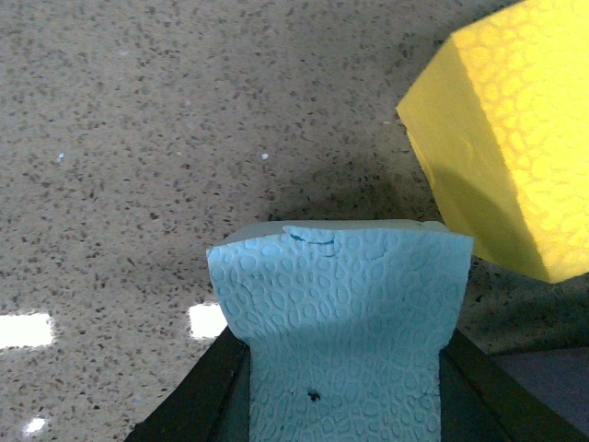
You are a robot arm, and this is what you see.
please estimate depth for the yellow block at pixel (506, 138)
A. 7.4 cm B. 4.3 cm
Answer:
A.
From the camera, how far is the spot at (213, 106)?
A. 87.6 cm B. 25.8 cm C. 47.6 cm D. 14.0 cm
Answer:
D.
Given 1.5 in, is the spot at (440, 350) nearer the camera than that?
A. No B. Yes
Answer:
A.
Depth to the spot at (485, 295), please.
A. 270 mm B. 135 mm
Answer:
B.
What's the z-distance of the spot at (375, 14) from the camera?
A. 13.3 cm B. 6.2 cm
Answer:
A.
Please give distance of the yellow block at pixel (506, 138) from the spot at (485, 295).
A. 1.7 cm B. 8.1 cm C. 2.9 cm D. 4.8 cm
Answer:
B.
